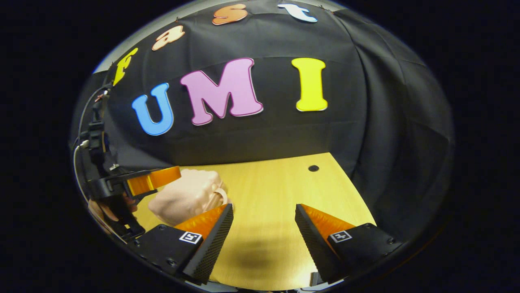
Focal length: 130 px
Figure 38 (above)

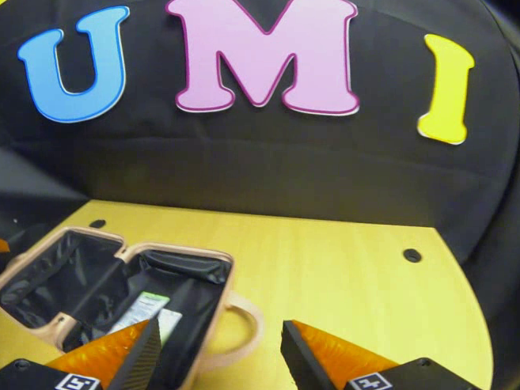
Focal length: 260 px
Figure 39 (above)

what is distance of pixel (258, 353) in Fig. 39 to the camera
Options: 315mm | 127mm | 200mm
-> 315mm
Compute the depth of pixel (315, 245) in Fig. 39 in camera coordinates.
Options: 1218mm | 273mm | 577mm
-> 577mm
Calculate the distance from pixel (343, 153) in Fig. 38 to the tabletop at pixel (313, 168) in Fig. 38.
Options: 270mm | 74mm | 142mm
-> 270mm
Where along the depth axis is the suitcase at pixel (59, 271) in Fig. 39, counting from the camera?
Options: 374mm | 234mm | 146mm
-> 374mm
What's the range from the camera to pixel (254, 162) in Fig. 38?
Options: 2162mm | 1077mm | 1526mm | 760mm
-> 760mm
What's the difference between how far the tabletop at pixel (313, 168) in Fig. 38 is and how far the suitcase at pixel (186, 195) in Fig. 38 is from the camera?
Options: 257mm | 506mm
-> 257mm
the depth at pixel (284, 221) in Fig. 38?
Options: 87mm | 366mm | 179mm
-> 366mm
